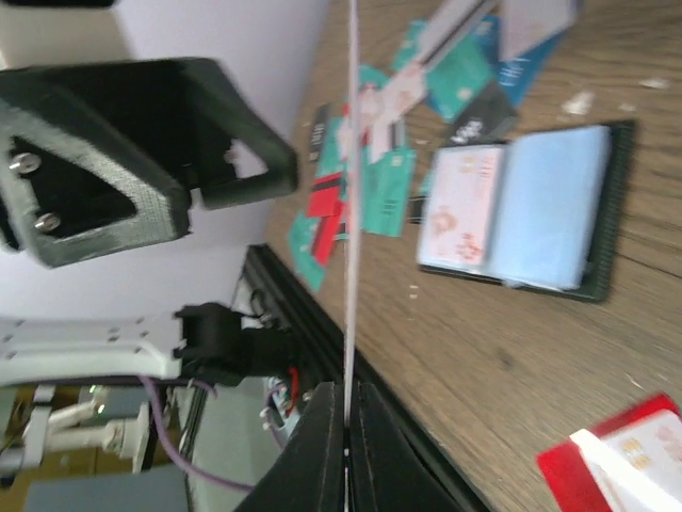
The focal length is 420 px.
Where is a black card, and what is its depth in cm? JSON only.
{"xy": [318, 130], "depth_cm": 60.2}
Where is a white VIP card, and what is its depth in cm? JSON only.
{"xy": [531, 21], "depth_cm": 30.2}
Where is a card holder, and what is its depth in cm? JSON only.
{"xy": [595, 285], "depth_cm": 23.2}
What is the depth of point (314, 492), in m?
0.053
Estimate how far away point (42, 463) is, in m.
0.794
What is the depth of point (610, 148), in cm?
23.3
